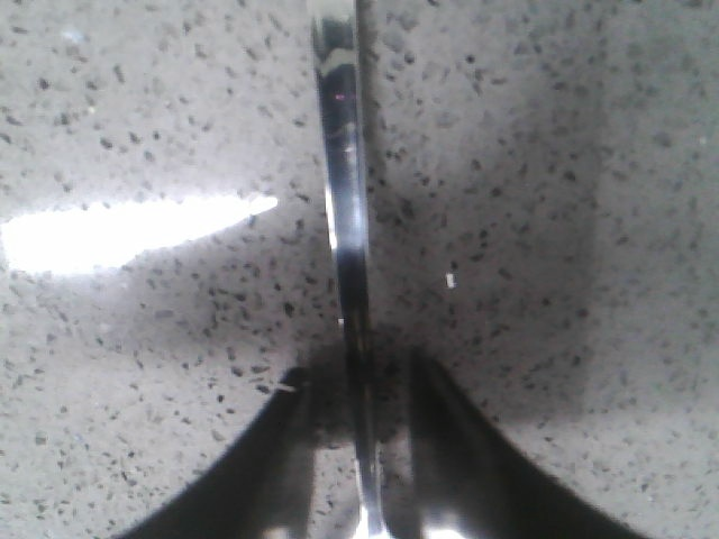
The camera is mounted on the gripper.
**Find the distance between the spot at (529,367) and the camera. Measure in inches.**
~4.9 inches

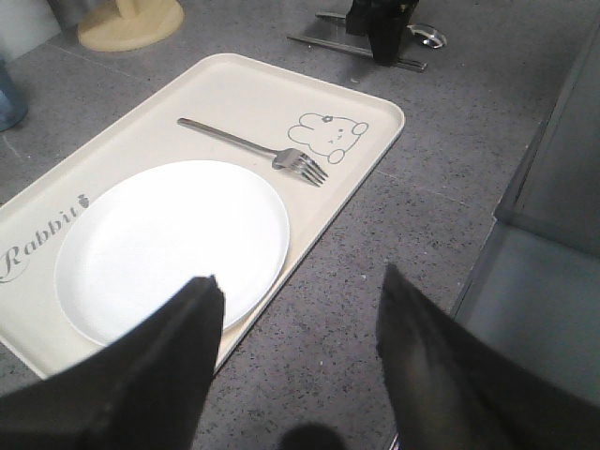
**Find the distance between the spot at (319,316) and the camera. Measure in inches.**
~13.2 inches

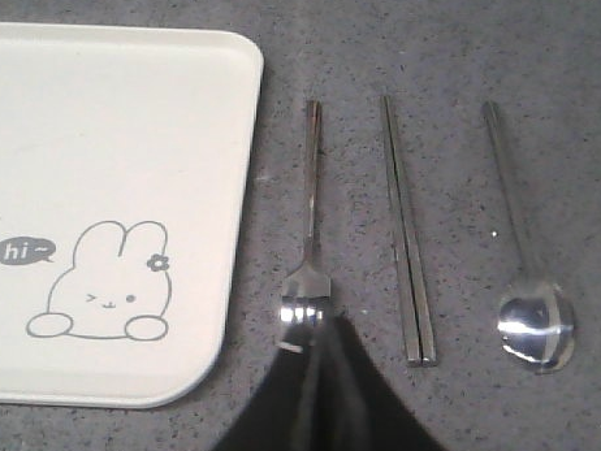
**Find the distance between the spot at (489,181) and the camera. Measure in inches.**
~14.6 inches

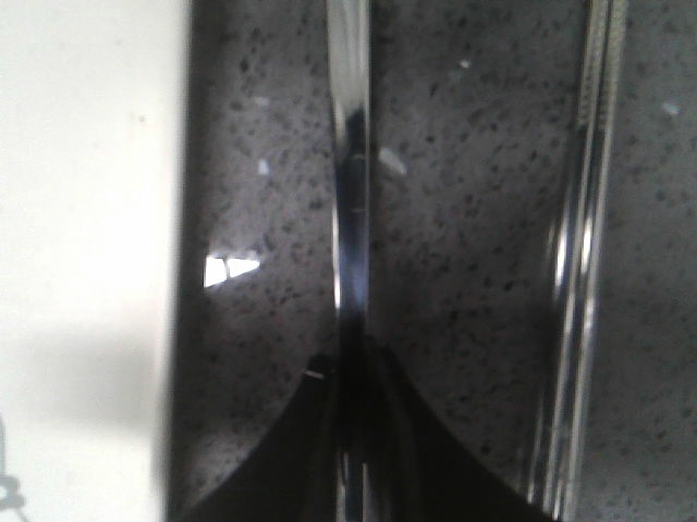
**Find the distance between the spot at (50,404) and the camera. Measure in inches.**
~4.8 inches

